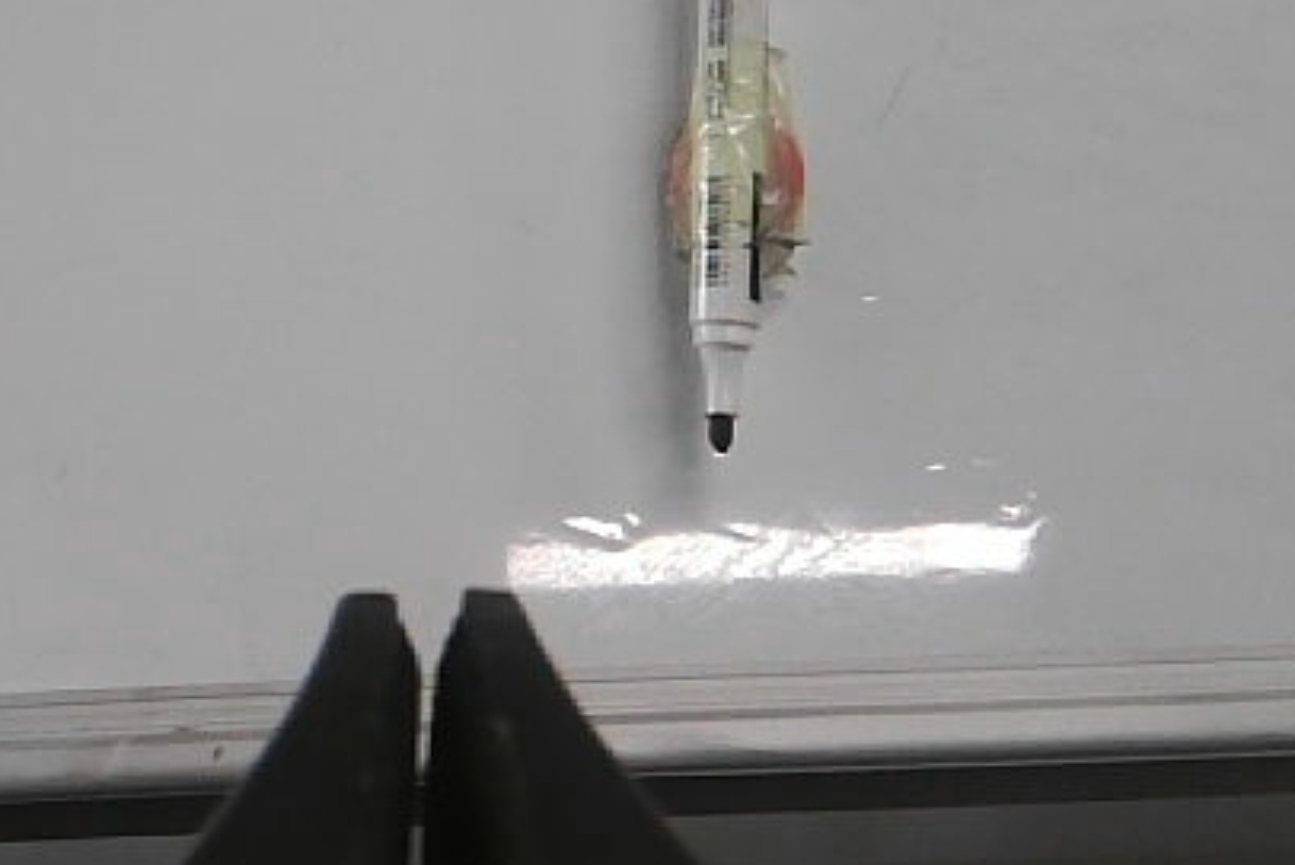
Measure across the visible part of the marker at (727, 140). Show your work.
True span ≈ 2.6 cm
Endpoints: (677, 140), (795, 140)
Apparent span = 795 - 677 = 118 px
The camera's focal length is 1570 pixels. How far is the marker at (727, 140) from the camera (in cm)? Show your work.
Depth = focal length × true span / apparent span = 1570 × 2.6 / 118 = 34.6 cm
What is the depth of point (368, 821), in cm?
8.2
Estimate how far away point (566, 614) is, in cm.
33.1
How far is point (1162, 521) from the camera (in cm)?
33.7
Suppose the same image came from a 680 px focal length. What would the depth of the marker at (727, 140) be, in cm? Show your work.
Depth = focal length × true span / apparent span = 680 × 2.6 / 118 = 15.0 cm
